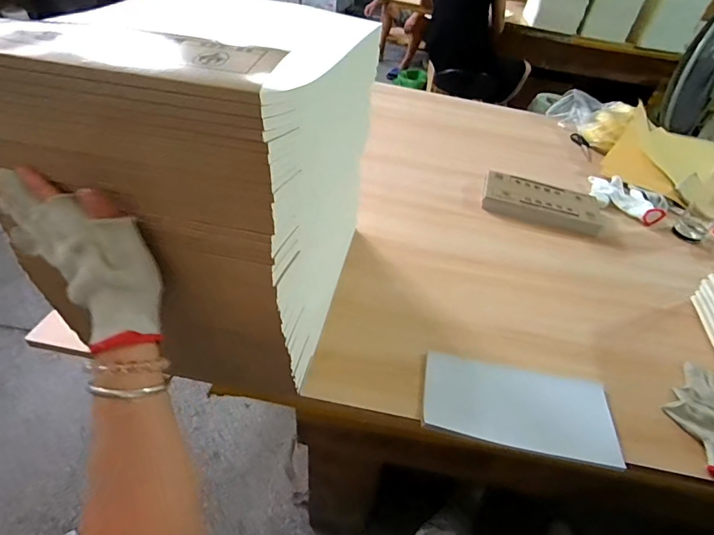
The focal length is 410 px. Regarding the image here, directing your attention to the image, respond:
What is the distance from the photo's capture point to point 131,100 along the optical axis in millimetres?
299

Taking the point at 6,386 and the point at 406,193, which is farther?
the point at 6,386

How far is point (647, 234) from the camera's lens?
2.887 feet

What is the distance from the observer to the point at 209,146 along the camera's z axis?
1.002 feet

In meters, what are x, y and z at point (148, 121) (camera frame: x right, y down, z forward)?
(-0.146, -0.104, 0.306)

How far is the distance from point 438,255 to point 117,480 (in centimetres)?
57.4

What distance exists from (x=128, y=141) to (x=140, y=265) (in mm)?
95

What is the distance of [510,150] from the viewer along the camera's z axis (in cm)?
116.6

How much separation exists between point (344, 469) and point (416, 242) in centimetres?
49.0

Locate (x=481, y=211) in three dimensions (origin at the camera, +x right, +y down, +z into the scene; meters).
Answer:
(0.277, -0.124, 0.878)

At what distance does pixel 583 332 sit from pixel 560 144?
27.83 inches

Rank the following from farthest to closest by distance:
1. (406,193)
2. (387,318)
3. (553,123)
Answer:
(553,123) → (406,193) → (387,318)

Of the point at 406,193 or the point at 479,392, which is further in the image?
the point at 406,193

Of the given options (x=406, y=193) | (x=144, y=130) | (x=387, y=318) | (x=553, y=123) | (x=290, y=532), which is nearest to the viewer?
(x=144, y=130)

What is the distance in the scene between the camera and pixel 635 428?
533mm

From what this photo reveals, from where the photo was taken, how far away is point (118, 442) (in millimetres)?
338

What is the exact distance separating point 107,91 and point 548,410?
595mm

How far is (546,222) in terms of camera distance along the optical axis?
854 mm

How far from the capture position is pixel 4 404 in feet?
4.358

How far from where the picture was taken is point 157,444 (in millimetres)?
354

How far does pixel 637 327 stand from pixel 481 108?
840mm

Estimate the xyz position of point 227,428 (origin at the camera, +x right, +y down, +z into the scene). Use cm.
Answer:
(-39.0, 49.6, 129.6)
